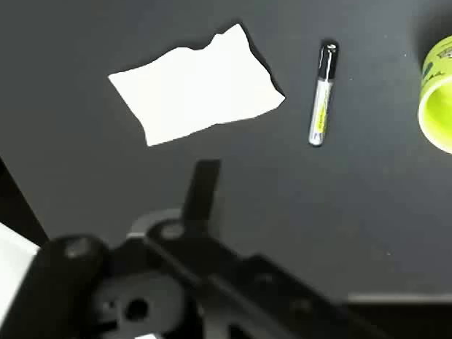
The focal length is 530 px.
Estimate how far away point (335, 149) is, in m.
0.65
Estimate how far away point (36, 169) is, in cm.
79.6
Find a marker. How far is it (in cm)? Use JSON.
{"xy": [329, 47], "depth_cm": 57.7}
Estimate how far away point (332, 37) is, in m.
0.57
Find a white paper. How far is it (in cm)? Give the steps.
Location: (203, 88)
Edges: (180, 47), (211, 125)
Size in the image = sqrt((211 - 180)^2 + (125 - 47)^2) = 84 px
True size: about 10.7 cm
Depth = focal length * true size / size in the image = 530 * 10.7 / 84 = 67.5 cm
